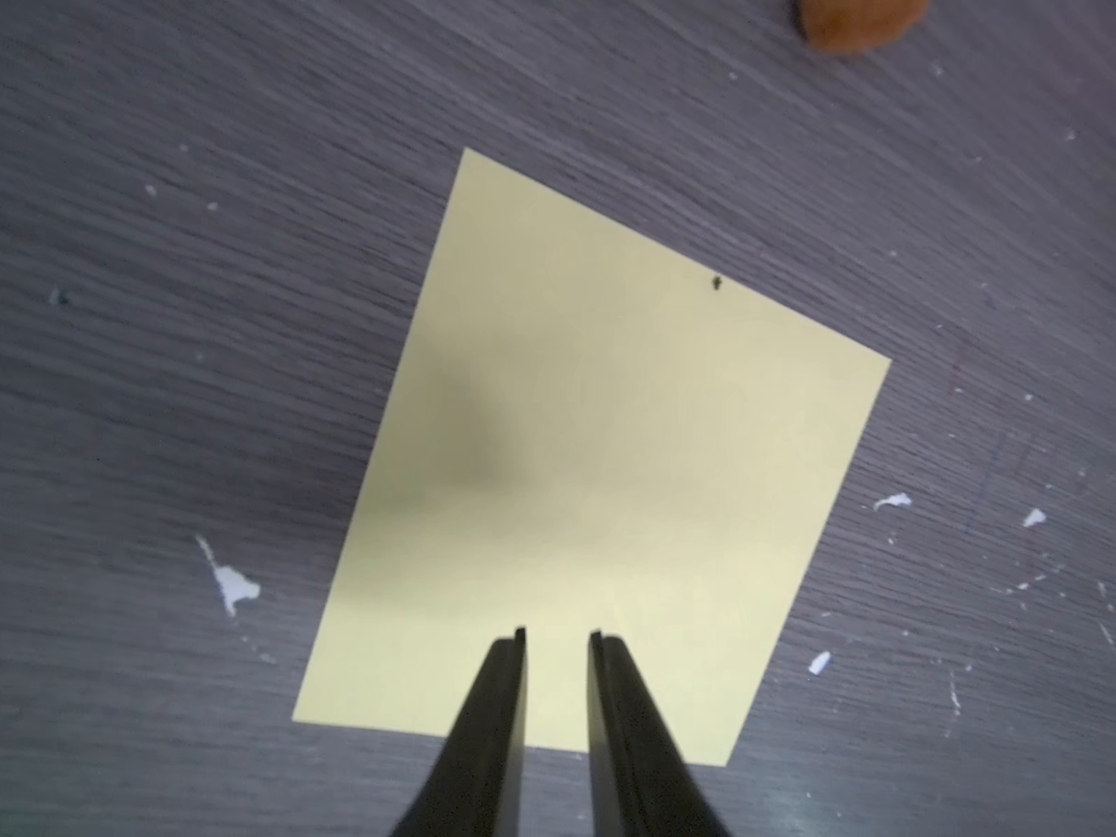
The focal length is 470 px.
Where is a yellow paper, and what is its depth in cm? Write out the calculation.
Location: (623, 416)
Edge pixels: (528, 744), (677, 254)
Apparent span = √((677 − 528)² + (744 − 254)²) = 512 px
Physical span ≈ 14.2 cm
Distance = focal length × physical span ÷ apparent span = 470 × 14.2 ÷ 512 = 13.0 cm
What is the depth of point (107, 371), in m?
0.099
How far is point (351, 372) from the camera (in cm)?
11.2
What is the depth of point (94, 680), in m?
0.109
